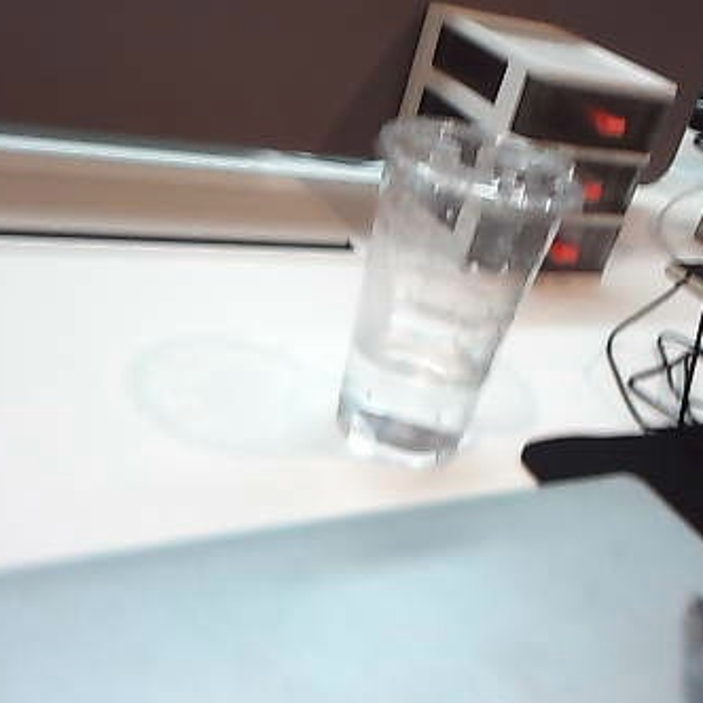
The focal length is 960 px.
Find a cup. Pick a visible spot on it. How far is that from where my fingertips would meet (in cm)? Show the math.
Where the fingertips would meet: at (303, 639), depth ≈ 9.5 cm
Cup: at (475, 200), depth ≈ 38.9 cm
Ahead = object depth − fingertip depth = 38.9 − 9.5 = 29.4 cm
Right of the fingertips ≈ 4.1 cm
Down from the fingertips ≈ -6.0 cm
Distance = √(ahead² + right² + down²) = √(29.4² + 4.1² + (-6.0)²) = 30.3 cm
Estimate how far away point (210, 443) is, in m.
0.427
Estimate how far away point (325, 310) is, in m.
0.575
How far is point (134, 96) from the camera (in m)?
0.681
